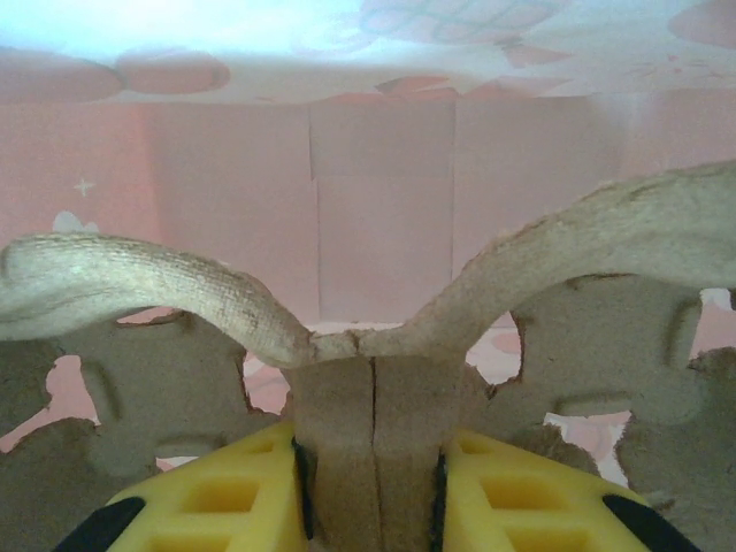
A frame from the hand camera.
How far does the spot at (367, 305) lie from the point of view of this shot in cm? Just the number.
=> 22.3
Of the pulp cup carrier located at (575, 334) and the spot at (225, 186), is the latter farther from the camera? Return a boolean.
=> True
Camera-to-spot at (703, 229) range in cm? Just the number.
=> 6.8
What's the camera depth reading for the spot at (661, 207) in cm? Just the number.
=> 6.5
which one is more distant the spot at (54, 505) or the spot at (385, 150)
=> spot at (385, 150)
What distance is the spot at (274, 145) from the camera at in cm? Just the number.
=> 19.5
